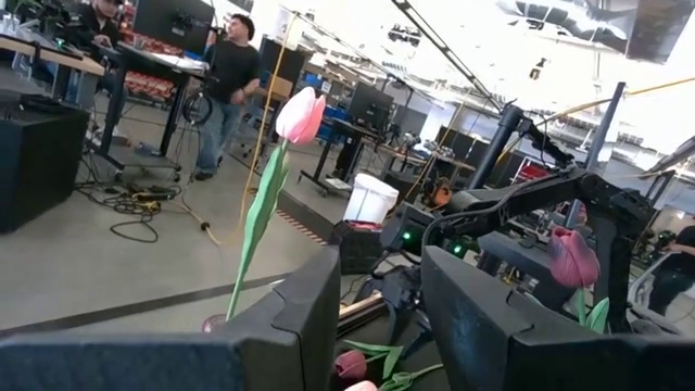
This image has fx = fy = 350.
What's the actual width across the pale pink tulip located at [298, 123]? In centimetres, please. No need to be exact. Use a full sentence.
Side to side, the width of the pale pink tulip located at [298, 123] is about 3 centimetres.

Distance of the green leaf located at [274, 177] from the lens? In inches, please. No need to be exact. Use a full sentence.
The green leaf located at [274, 177] is at a depth of 10 inches.

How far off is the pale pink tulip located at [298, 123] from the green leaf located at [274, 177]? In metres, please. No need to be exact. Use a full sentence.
A string stretched from the green leaf located at [274, 177] to the pale pink tulip located at [298, 123] would measure 0.04 metres.

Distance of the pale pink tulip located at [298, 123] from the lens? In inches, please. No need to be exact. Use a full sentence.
The pale pink tulip located at [298, 123] lies at roughly 10 inches from the camera.

